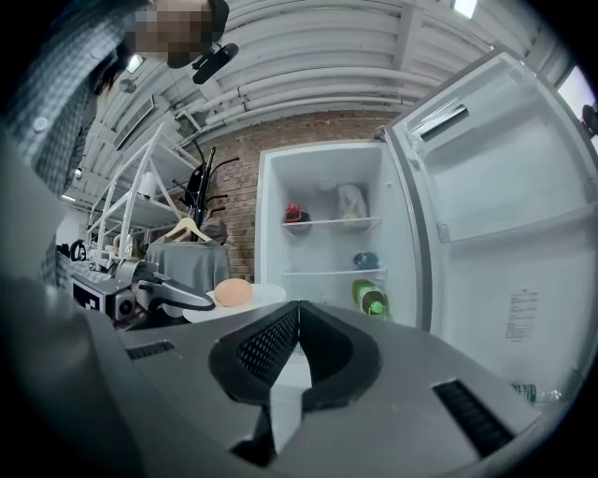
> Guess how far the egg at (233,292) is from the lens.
17.7 centimeters
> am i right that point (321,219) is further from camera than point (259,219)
yes
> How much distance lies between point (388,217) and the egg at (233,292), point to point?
51.5 centimeters
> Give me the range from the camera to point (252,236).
103.0 centimeters
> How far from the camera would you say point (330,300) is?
75.3 centimeters
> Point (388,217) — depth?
45.7 centimeters
